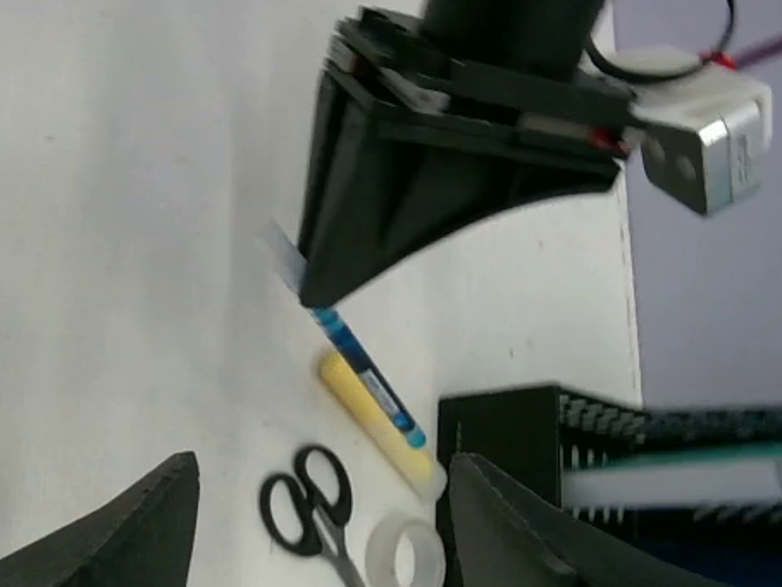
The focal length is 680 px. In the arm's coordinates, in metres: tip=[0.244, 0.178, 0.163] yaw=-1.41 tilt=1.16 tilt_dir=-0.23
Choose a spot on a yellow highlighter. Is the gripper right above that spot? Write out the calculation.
Yellow highlighter: pixel (417, 465)
Spot straight below the gripper: (41, 479)
Error right in the image: about 0.216 m
Error up in the image: about 0.008 m
Image right, in the arm's axes = (cos(yaw), sin(yaw)) = (cos(-1.41), sin(-1.41)) = (0.160, -0.987)
Image up, in the arm's axes = (-sin(yaw), cos(yaw)) = (0.987, 0.160)
Move = error right * image right + error up * image up = 0.216 * (0.160, -0.987) + 0.008 * (0.987, 0.160) = (0.042, -0.212) m
Goal = tip + move = (0.244, 0.178) + (0.042, -0.212) = (0.286, -0.034) m
Length of the move = sqrt(0.042^2 + (-0.212)^2) = 0.216 m
Lined up (within 0.02 m)? 0.216 >= 0.02, so no
